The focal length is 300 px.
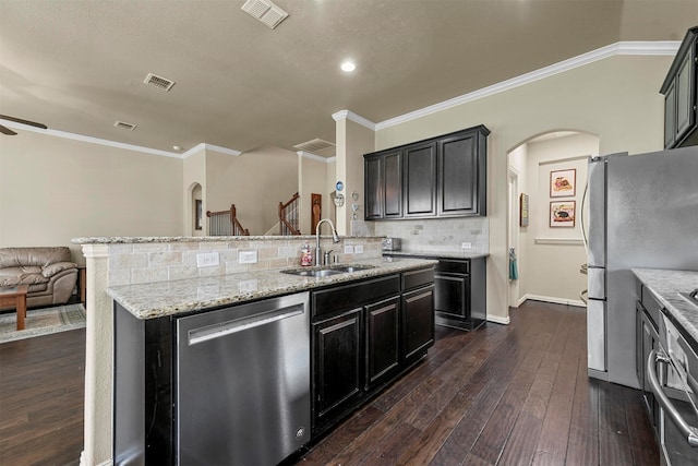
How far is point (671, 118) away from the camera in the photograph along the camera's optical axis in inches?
98.3

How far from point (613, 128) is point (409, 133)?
2.42 meters

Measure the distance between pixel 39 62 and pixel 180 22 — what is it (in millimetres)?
1981

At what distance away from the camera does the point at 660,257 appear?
80.4 inches

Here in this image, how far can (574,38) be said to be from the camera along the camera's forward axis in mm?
2801

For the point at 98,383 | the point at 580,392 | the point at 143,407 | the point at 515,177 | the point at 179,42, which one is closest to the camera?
the point at 143,407

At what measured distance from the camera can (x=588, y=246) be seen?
2.40 meters

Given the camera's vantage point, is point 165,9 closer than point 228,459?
No

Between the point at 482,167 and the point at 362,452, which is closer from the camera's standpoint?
the point at 362,452

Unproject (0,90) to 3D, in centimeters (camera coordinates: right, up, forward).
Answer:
(-447, 183, 379)

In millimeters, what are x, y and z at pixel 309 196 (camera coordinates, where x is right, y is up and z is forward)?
(-935, 845, 6949)

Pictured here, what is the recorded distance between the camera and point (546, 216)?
4.98 m

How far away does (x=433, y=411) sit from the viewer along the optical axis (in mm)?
1941

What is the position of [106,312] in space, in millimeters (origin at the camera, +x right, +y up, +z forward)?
(-1194, -392, 1456)

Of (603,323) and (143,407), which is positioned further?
(603,323)

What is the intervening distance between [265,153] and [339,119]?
3.55m

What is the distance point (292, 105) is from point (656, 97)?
4.02m

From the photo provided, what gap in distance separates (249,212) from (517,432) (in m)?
6.72

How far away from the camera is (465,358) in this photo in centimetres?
275

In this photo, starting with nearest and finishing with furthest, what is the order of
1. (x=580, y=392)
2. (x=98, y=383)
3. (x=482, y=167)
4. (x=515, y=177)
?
(x=98, y=383), (x=580, y=392), (x=482, y=167), (x=515, y=177)

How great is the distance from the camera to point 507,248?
3.72 metres

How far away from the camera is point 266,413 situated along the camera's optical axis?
1.40m

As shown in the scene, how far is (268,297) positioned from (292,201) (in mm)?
5802
